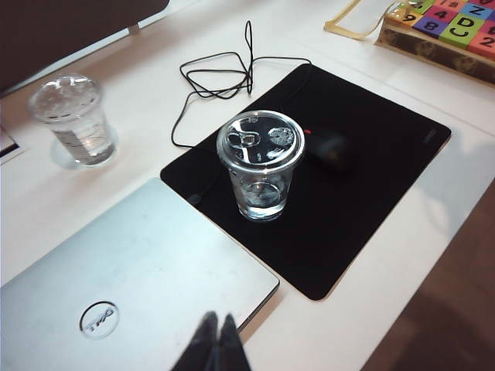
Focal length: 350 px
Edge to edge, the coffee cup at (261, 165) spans 0.087 m.
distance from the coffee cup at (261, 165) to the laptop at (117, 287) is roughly 0.211 m
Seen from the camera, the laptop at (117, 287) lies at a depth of 0.392 m.
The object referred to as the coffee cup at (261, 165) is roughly 0.131 m long.
